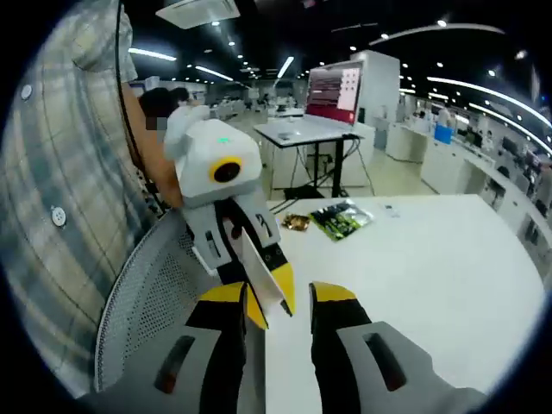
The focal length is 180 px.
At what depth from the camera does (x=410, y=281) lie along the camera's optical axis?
0.268 m

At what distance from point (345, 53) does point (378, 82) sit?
59.57 inches

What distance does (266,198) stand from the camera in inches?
74.86

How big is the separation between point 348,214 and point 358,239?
0.092m

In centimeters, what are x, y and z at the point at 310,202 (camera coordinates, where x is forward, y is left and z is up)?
(51.5, -9.2, 0.4)

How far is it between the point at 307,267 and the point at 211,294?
268 millimetres

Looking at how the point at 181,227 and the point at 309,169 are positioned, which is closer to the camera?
the point at 181,227

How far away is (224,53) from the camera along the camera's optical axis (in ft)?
11.487

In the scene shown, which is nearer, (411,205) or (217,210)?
(217,210)

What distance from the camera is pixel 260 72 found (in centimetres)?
413.3

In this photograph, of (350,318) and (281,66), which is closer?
(350,318)

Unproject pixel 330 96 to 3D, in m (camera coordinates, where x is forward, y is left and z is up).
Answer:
(0.555, -0.190, 0.387)

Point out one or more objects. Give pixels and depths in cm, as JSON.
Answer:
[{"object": "green packet", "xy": [341, 220], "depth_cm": 43.9}]

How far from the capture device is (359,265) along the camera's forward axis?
12.71 inches

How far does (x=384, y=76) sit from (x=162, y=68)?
5546 millimetres

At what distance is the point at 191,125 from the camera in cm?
12.6

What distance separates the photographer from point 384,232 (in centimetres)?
39.5

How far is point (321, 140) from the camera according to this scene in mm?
474
